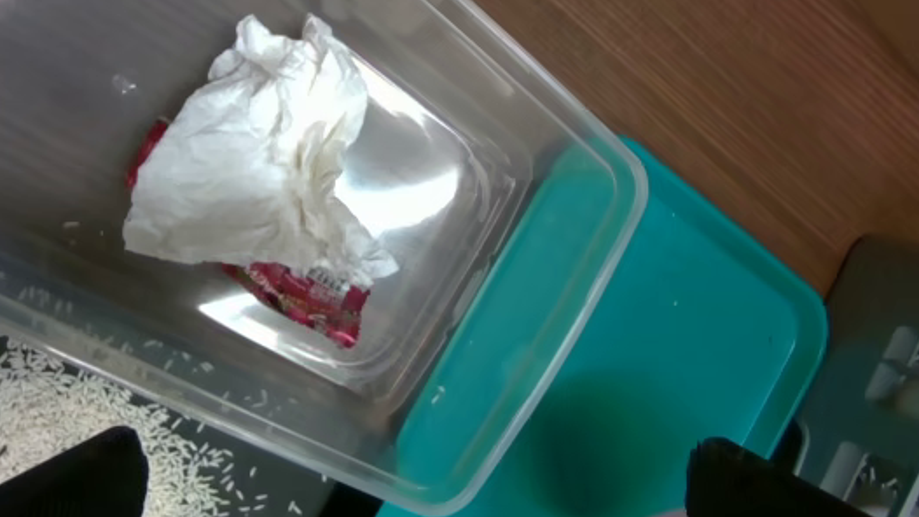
**Can you see if the red sauce packet at (315, 299) is left of the fingertips? (Y/N)**
Y

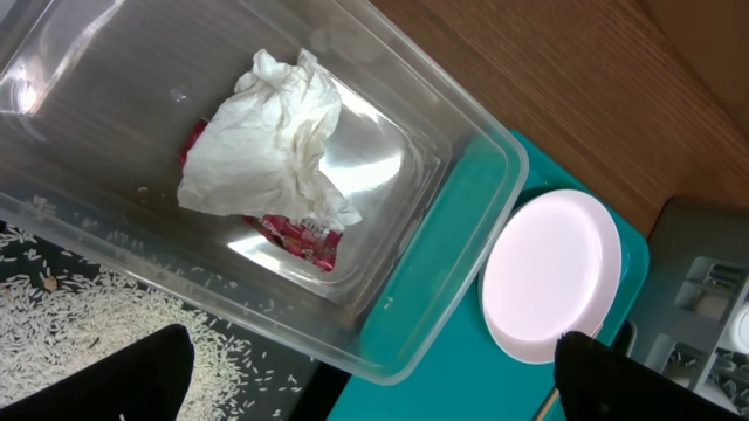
**Can you see if the small white plate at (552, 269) is left of the fingertips? (Y/N)**
N

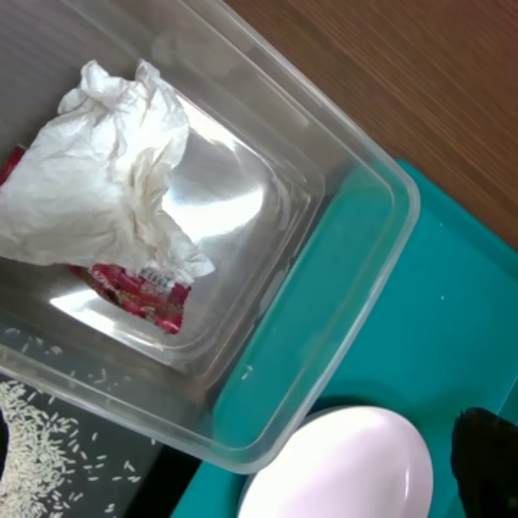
**Can you see if the red sauce packet at (146, 294) is left of the fingertips? (Y/N)**
Y

